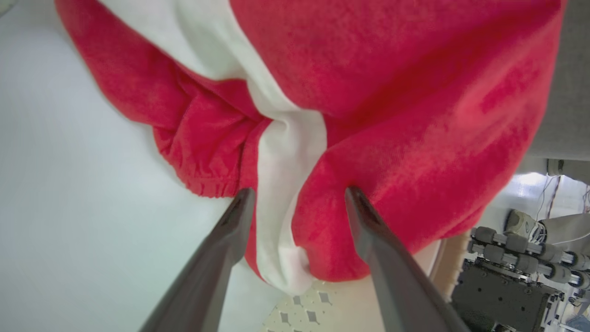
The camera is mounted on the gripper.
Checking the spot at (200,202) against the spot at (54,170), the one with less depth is the spot at (54,170).
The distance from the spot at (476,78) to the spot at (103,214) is 7.6 inches.
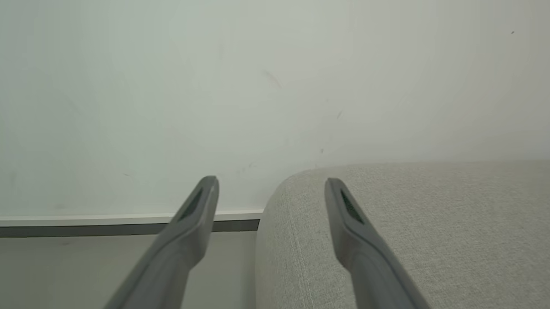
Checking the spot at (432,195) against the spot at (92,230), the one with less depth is the spot at (432,195).
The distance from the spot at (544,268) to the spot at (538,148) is 28.6 inches.
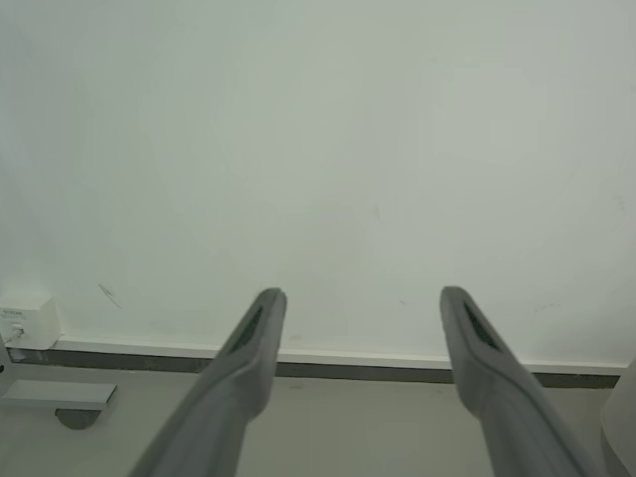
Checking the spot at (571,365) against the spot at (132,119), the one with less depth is the spot at (132,119).
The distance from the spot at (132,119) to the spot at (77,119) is 3.2 inches.
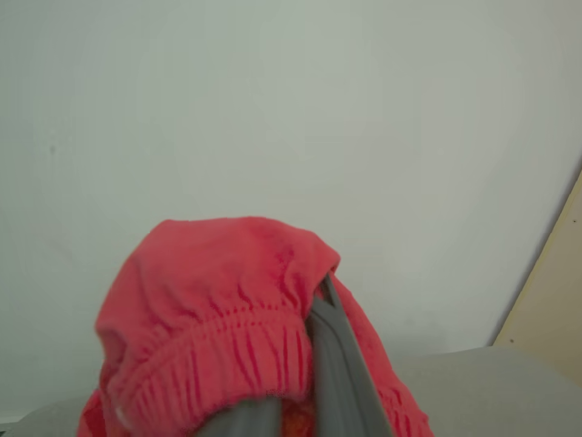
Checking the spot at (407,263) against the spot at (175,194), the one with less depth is the spot at (175,194).
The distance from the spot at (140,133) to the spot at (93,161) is 3.2 inches.
